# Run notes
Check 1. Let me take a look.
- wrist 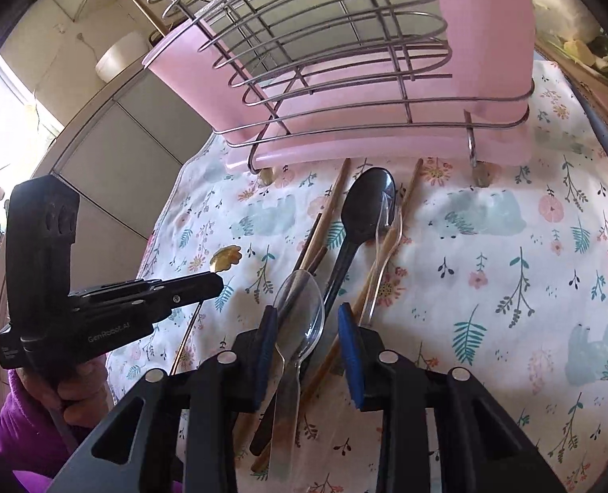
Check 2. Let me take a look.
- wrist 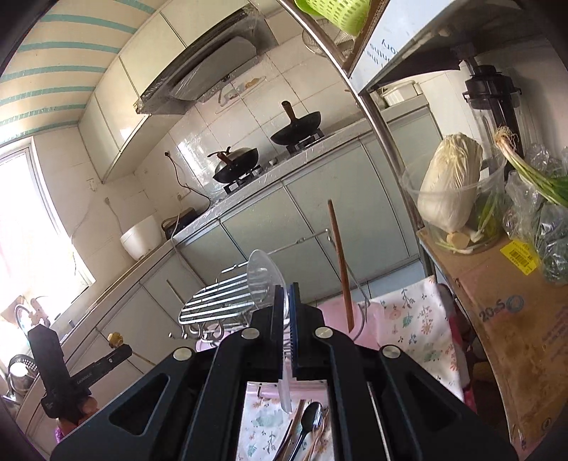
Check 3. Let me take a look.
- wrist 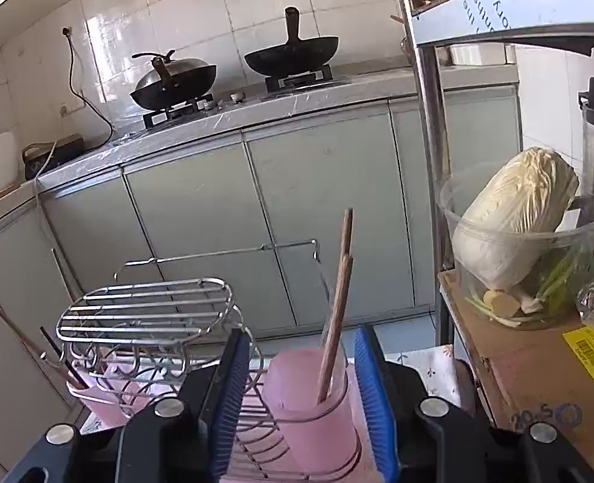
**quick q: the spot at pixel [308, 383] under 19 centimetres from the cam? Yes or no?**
No.

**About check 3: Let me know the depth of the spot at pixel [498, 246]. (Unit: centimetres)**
About 38.6 centimetres.

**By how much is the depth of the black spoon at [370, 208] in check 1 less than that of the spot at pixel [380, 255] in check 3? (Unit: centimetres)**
95.6 centimetres.

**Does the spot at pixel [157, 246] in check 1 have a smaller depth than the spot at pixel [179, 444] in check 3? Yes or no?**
No.

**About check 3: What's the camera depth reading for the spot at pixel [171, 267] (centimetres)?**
About 117.4 centimetres.

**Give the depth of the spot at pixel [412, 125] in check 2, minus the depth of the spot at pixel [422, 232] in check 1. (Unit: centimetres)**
60.6 centimetres.

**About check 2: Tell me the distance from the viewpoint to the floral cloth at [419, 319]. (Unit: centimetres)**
About 29.5 centimetres.

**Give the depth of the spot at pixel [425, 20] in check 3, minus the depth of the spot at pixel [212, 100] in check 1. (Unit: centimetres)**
19.6 centimetres.

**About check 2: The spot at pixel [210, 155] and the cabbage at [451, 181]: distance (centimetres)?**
About 148.0 centimetres.

